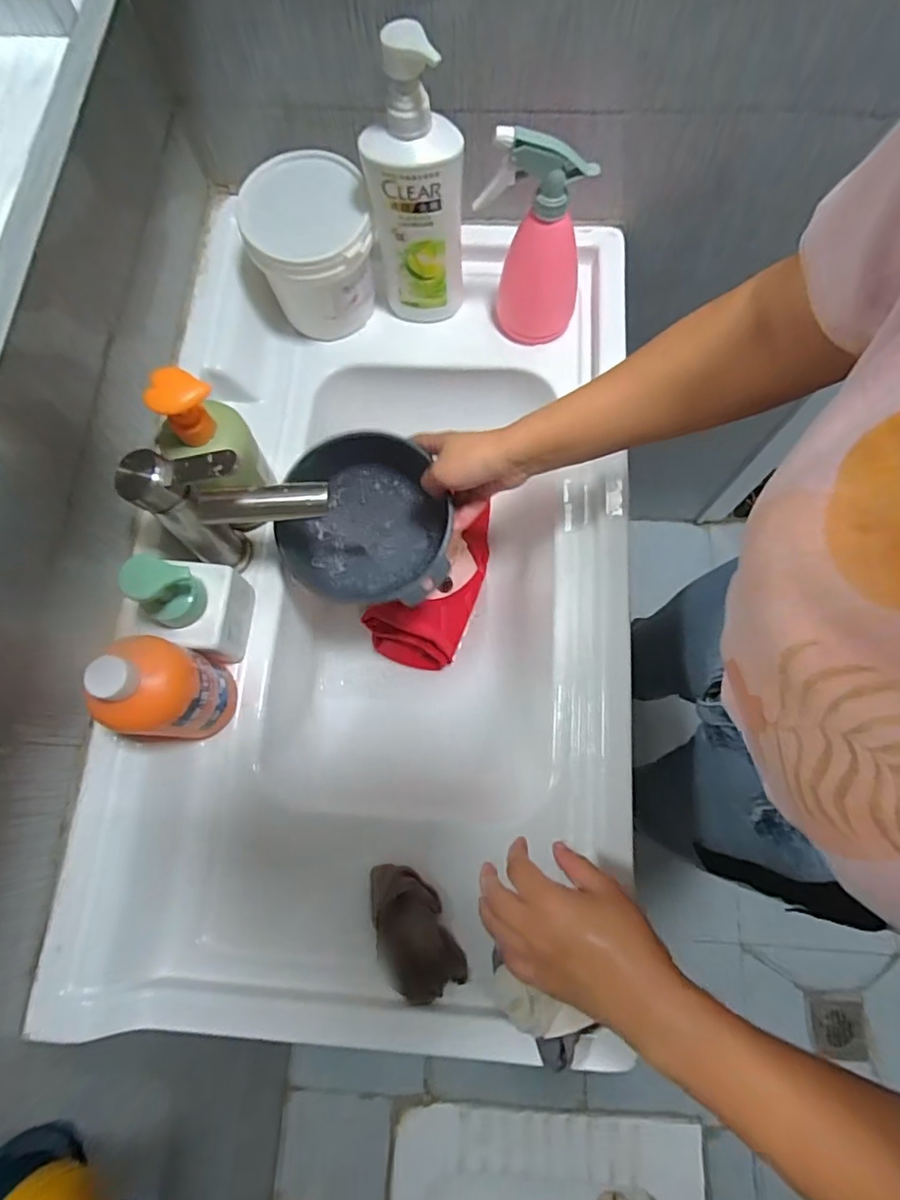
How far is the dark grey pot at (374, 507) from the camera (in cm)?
56.4
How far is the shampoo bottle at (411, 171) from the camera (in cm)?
53.7
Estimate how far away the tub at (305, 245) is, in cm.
60.5
